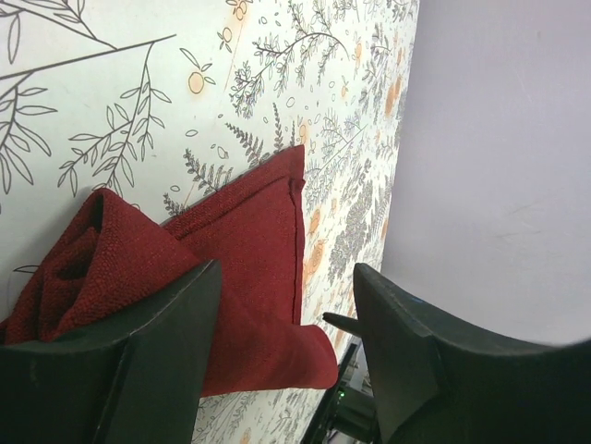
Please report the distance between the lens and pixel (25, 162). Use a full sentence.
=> Relative to the camera, pixel (25, 162) sits at a depth of 9.0 cm.
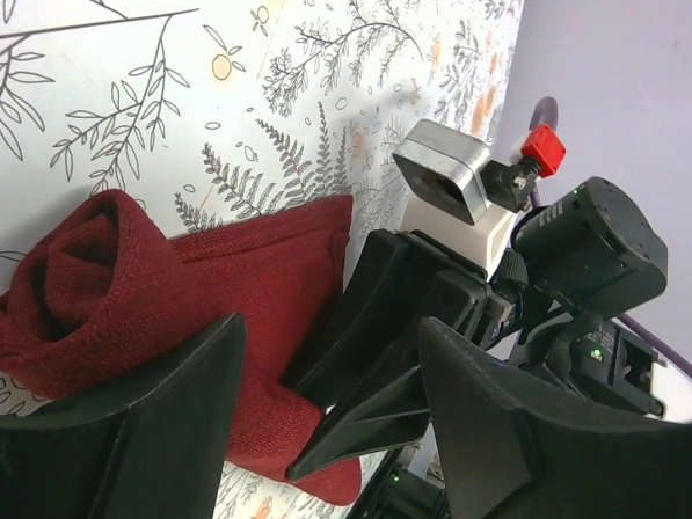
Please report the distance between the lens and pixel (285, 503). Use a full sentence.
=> Relative to the camera, pixel (285, 503) sits at a depth of 29.2 cm.
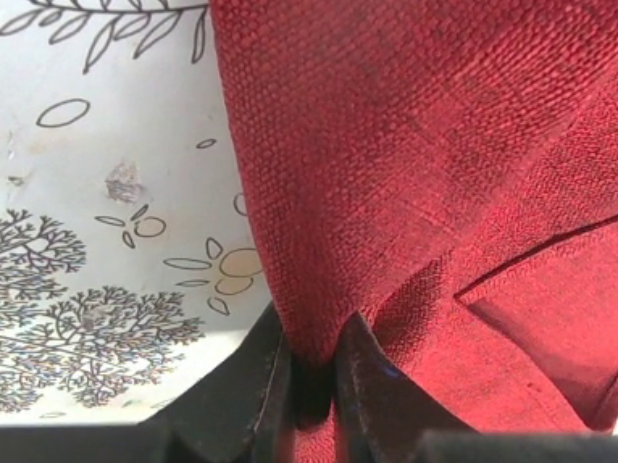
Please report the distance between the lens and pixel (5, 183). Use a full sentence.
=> Relative to the camera, pixel (5, 183) sits at a depth of 9.4 cm.
